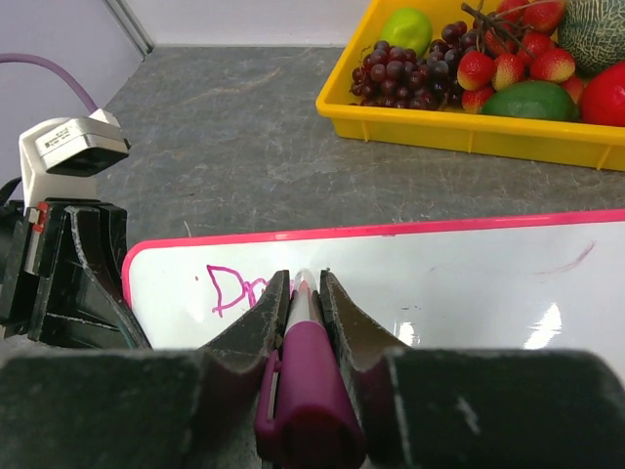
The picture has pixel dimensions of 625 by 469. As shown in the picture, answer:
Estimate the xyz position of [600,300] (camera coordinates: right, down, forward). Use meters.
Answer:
(0.137, 0.031, 0.179)

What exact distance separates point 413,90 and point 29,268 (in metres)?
0.425

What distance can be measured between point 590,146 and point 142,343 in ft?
1.408

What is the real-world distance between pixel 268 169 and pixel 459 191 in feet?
0.810

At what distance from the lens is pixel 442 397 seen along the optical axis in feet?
0.106

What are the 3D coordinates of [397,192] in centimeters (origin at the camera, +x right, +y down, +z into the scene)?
(10.1, -4.9, 44.3)

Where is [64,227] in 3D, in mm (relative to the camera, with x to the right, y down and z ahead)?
(-164, -5, 252)

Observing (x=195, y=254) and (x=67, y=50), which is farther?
(x=67, y=50)

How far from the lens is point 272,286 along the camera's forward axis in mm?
128

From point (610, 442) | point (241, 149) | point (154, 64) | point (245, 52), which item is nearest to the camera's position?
point (610, 442)

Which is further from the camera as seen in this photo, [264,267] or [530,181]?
[530,181]

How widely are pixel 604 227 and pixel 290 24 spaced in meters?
0.629

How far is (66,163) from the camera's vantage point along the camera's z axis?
0.248 m

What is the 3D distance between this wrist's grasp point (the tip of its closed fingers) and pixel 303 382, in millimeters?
80

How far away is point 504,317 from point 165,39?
34.57 inches

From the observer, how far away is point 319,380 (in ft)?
0.230

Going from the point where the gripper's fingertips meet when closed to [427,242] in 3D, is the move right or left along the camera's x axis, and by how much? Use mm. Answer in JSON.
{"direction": "right", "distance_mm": 64}

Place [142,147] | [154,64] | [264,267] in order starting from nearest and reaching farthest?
[264,267], [142,147], [154,64]

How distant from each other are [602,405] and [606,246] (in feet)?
0.607

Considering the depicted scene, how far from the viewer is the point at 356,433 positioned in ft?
0.199

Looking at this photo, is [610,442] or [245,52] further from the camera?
[245,52]

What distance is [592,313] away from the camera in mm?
180

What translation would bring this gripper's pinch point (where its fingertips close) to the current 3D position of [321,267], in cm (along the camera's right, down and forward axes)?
(0.9, 0.1, 7.4)

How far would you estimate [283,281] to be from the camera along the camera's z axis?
0.133m

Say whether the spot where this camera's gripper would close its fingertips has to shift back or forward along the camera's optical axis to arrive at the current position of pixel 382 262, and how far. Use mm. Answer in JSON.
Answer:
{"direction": "forward", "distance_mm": 62}

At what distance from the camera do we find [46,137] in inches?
9.66

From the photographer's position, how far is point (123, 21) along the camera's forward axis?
0.791 meters
